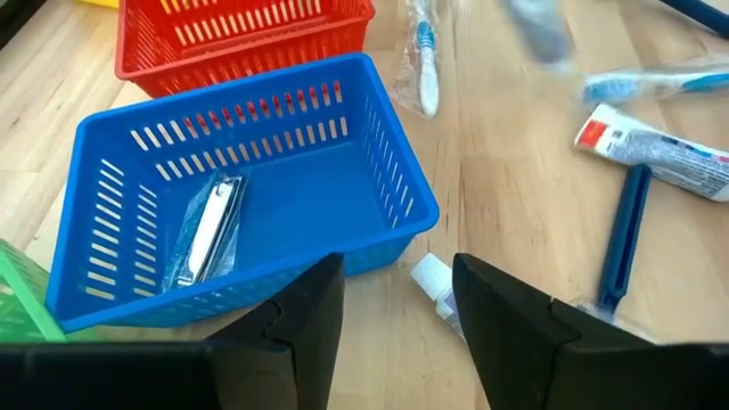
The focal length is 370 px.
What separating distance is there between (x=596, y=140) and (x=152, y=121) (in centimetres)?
25.3

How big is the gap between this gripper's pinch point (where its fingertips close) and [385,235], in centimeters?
3.7

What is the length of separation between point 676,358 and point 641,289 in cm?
17.9

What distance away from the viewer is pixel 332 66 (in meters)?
0.200

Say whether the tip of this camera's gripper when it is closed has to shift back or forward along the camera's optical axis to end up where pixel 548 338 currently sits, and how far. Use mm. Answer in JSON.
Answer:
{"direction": "back", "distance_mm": 49}

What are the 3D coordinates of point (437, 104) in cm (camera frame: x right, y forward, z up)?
(4.8, 25.4, 7.2)

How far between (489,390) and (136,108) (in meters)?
0.201

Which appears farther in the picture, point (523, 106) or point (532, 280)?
point (523, 106)

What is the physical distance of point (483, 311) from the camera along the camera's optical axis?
8.5 centimetres

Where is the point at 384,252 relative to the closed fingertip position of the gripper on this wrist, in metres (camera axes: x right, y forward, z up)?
(-0.003, 0.057, -0.001)

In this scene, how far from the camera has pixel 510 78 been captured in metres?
0.264

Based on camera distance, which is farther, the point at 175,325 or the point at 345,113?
the point at 345,113

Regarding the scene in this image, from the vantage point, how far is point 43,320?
0.426 ft

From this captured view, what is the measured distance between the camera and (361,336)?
17.7cm

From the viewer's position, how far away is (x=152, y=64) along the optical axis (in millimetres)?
246

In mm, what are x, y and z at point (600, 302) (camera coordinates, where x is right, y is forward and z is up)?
(114, 179, -46)

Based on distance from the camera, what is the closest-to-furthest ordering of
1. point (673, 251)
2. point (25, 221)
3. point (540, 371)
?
1. point (540, 371)
2. point (673, 251)
3. point (25, 221)

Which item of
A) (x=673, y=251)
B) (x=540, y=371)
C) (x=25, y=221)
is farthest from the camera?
(x=25, y=221)

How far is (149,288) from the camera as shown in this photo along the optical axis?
184 mm

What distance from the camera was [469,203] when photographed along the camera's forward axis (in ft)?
0.696

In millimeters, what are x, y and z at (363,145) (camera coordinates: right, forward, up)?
(-2, 226, 39)

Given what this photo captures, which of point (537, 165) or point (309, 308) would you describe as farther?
point (537, 165)

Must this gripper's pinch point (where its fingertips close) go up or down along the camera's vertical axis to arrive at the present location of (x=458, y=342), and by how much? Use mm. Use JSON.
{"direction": "down", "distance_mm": 44}

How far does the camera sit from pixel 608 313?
176 mm

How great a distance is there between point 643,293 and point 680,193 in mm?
72

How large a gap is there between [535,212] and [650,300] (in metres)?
0.068

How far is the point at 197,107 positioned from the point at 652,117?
0.280 meters
